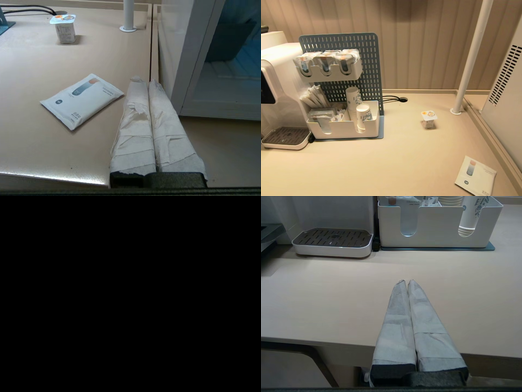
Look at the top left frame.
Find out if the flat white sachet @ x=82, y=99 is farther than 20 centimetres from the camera yep
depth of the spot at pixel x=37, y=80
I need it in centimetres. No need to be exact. 38 centimetres
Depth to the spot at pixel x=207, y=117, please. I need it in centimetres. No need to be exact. 29 centimetres
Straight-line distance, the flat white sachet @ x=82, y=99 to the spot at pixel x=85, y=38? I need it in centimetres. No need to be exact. 28 centimetres
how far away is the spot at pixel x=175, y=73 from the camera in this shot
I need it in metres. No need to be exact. 0.24 metres
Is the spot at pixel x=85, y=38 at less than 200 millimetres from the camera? nope
